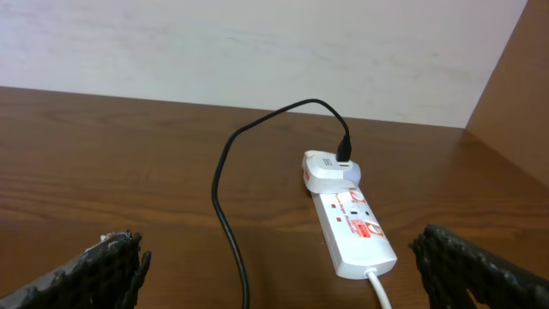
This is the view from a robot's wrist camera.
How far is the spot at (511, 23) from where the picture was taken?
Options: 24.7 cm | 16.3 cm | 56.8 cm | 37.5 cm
56.8 cm
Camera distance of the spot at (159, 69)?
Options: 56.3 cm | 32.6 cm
56.3 cm
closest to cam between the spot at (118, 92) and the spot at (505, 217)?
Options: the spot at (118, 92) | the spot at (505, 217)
the spot at (505, 217)
